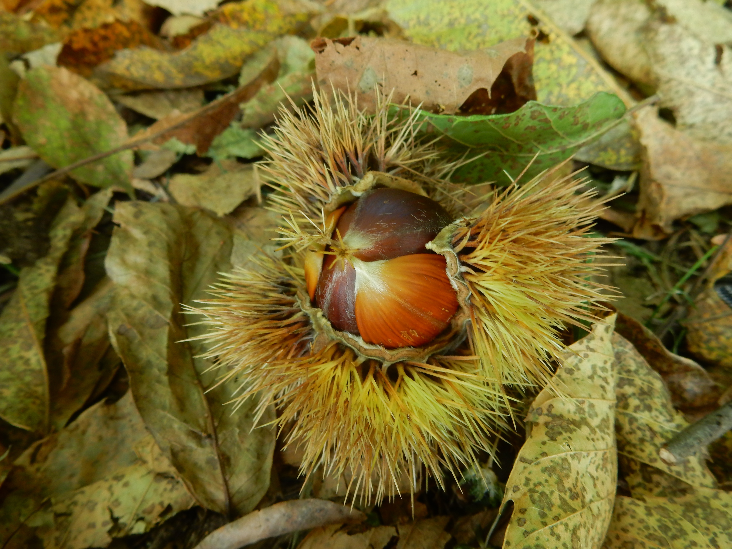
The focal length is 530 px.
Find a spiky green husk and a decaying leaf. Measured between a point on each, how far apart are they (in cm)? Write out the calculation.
Spiky green husk: pixel (402, 394), depth ~ 10.7 cm
Decaying leaf: pixel (172, 364), depth ~ 13.2 cm
Gap in the image plane ~ 5.6 cm
Depth gap = 13.2 - 10.7 = 2.5 cm
Total distance = sqrt(gap in the image plane**2 + depth gap**2) = sqrt(5.6**2 + 2.5**2) = 6.1 cm
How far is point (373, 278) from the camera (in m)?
0.10
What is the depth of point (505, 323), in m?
0.10
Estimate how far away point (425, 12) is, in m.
0.15
